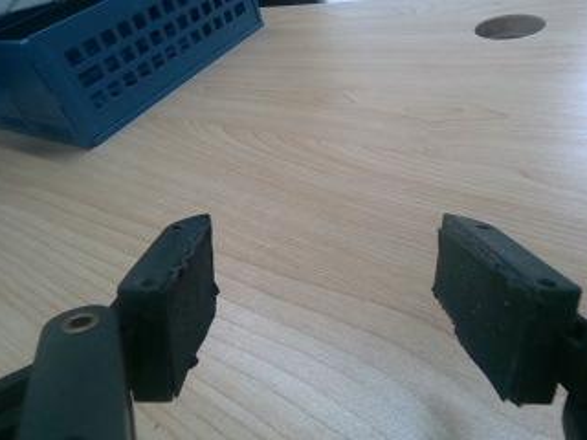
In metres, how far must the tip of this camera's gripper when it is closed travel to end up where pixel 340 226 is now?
0.08

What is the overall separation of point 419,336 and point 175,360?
10.1 centimetres

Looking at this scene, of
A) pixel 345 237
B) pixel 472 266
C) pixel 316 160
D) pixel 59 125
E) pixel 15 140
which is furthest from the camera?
pixel 15 140

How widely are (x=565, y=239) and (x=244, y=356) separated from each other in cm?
13.7

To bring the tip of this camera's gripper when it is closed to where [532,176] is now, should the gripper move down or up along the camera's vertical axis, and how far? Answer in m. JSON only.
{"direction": "up", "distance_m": 0.029}

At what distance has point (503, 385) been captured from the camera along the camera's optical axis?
7.6 centimetres

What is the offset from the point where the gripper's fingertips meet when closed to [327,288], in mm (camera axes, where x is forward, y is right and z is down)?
(57, 6, 21)

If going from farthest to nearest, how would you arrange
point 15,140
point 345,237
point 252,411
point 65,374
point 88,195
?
point 15,140 > point 88,195 > point 345,237 > point 252,411 > point 65,374

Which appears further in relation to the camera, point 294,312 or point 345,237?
point 345,237

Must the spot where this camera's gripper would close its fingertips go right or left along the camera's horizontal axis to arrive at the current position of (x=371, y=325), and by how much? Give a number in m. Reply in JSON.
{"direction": "right", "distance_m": 0.022}

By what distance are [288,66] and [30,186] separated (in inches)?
9.21

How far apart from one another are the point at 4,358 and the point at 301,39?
36.0 cm

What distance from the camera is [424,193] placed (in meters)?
0.20

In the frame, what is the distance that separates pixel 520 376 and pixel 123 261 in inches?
7.63

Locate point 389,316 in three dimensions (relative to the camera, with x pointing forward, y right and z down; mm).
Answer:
(153, 37, 37)

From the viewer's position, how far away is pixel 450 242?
0.306 ft

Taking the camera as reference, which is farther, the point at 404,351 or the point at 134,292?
the point at 404,351

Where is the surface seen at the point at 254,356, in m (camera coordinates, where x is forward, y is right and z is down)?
(0.154, -0.015, 0.053)

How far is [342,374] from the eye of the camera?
0.14 metres

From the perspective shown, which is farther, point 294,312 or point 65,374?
point 294,312

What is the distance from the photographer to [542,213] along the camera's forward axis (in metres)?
0.17

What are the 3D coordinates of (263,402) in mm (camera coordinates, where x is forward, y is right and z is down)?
(140, -11, 64)

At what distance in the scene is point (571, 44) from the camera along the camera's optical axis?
272 millimetres

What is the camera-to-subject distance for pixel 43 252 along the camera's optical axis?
0.24 m

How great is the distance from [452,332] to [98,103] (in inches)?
12.21

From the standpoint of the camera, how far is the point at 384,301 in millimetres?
159

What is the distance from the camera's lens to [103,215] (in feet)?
0.82
